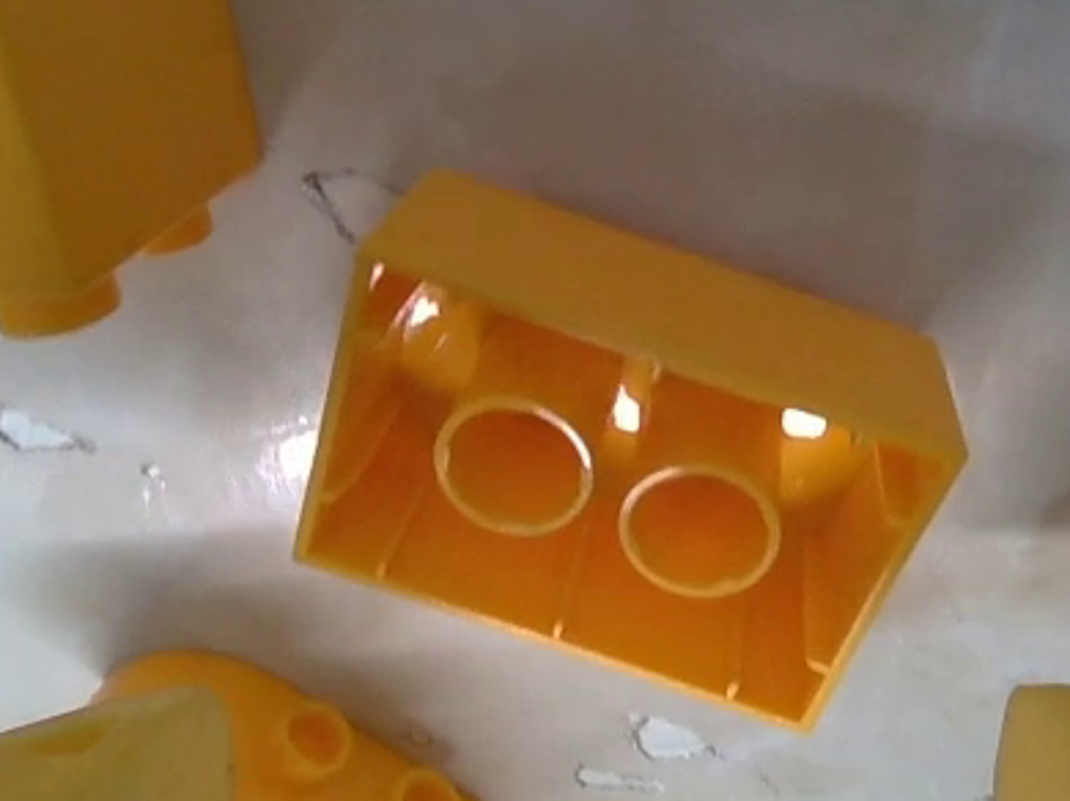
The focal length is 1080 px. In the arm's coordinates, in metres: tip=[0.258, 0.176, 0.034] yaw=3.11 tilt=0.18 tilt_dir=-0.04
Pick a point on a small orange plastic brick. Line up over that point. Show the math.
Small orange plastic brick: pixel (615, 445)
Going straight down, the gripper lands at: (621, 707)
Offset right in the picture ≈ -0.002 m
Offset up in the picture ≈ 0.023 m
Picture right, in the arm's axes = (cos(yaw), sin(yaw)) = (cos(3.11), sin(3.11)) = (-1.000, 0.032)
Picture up, in the arm's axes = (-sin(yaw), cos(yaw)) = (-0.032, -1.000)
Move = offset right × picture right + offset up × picture up = -0.002 × (-1.000, 0.032) + 0.023 × (-0.032, -1.000) = (0.001, -0.023) m
New position = tip + move = (0.258, 0.176) + (0.001, -0.023) = (0.259, 0.153) m
Length of the move = √(0.001² + (-0.023)²) = 0.023 m
Already lined up (within 0.02 m)? 0.023 ≥ 0.02, so no
